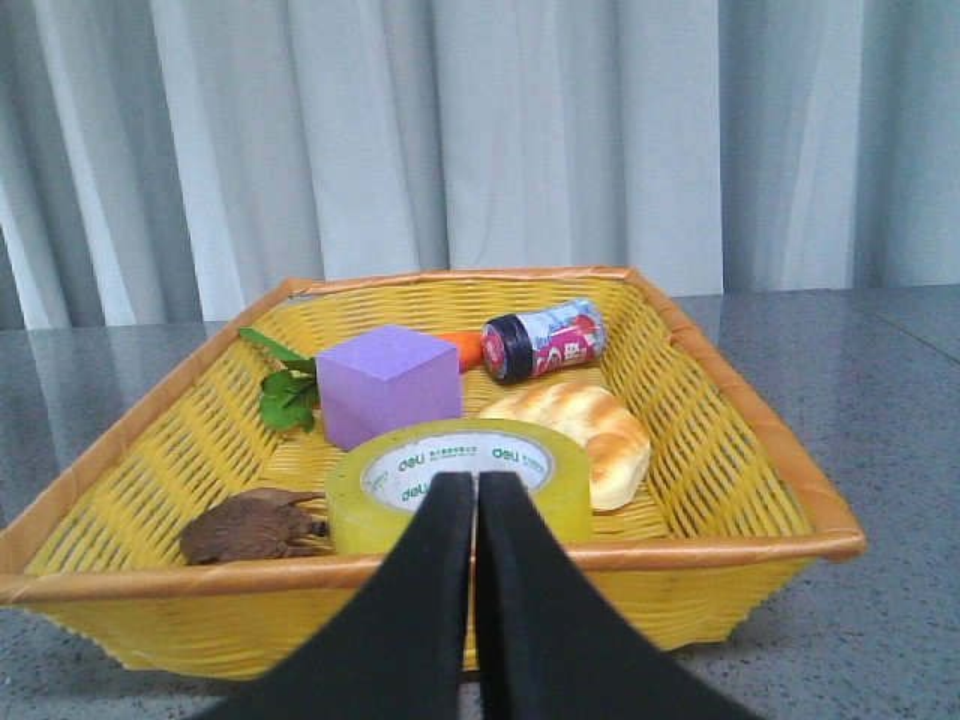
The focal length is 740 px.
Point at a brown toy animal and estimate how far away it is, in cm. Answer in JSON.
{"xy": [255, 524], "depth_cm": 30.7}
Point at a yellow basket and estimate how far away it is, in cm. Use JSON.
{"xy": [735, 509], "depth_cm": 29.5}
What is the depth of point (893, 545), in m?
0.34
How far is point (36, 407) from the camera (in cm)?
55.2
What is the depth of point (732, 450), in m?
0.32
